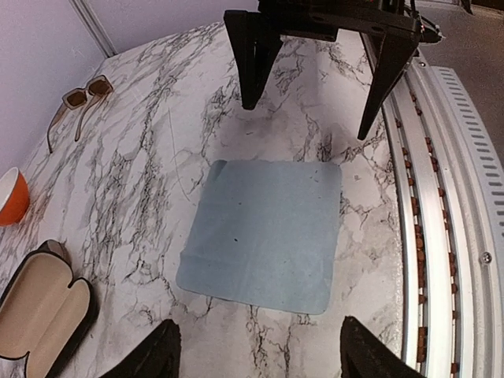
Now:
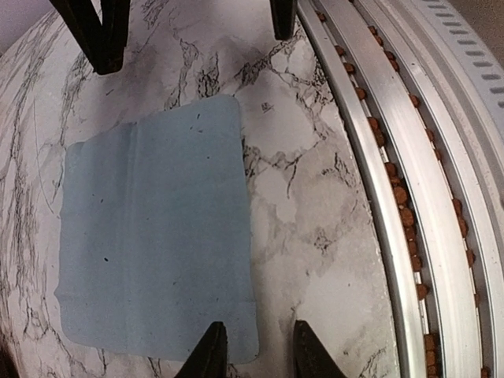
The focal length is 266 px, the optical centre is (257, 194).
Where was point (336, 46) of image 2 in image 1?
[403, 147]
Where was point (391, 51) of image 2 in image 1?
[435, 157]
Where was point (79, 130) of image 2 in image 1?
[220, 151]
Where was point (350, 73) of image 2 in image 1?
[407, 167]
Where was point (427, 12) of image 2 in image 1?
[466, 133]
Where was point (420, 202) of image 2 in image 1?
[429, 249]
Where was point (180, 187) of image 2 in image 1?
[299, 210]
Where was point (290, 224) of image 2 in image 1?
[359, 243]
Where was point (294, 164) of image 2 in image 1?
[366, 213]
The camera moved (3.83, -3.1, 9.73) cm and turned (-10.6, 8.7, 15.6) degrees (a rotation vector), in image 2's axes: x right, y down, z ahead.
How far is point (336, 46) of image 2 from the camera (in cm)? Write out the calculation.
Match in image 1: (403, 147)
Lens distortion: too large to triangulate
Depth ≈ 14.8 cm
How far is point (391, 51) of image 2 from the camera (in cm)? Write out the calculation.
Match in image 1: (435, 157)
Lens distortion: too large to triangulate
Depth ≈ 13.7 cm
